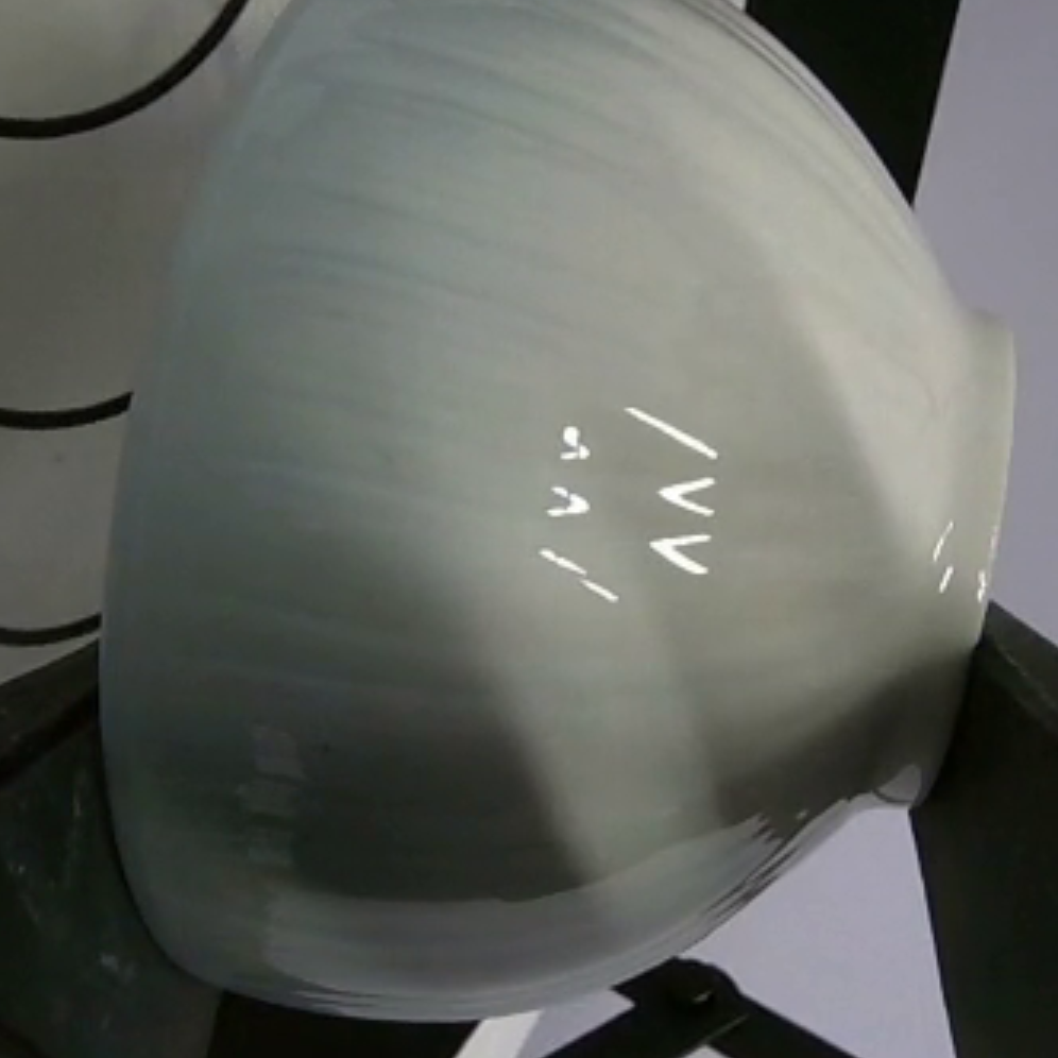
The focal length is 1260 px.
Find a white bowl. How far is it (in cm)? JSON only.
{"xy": [543, 466], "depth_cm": 9.0}
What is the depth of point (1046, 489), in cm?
53.9
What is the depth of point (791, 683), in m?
0.100
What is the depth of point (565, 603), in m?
0.090
